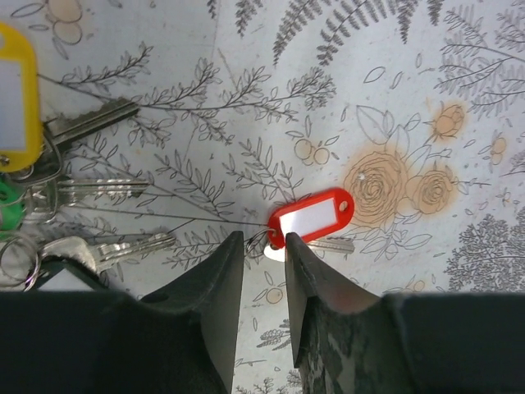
Should a rope on the silver key at (97, 258) be pulled leftwards to centre it in the frame? -> no
Would shifting the gripper to the right, as the camera sees it, shrink its sideways misalignment with the silver key at (97, 258)? -> no
